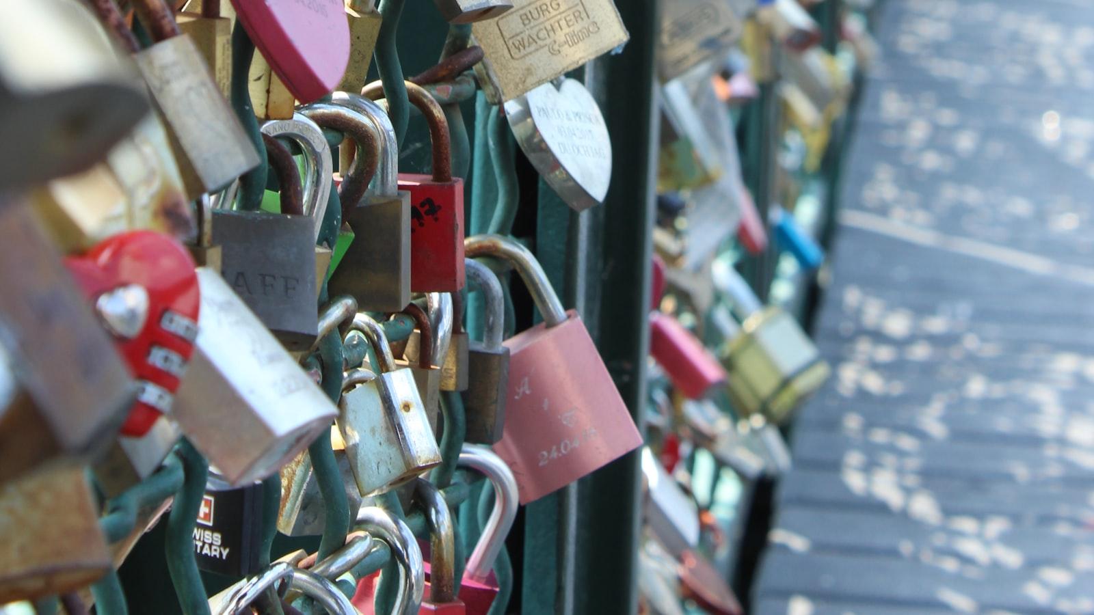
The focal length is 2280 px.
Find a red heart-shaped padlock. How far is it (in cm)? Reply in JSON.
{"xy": [143, 312], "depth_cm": 44.2}
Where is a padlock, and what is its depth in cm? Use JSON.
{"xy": [555, 389], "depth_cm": 71.6}
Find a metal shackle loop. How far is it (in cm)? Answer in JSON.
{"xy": [497, 514], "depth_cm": 71.7}
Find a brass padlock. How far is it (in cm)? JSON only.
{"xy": [377, 227], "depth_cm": 61.1}
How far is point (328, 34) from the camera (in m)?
0.542
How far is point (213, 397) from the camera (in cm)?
48.0
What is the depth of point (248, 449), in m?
0.480
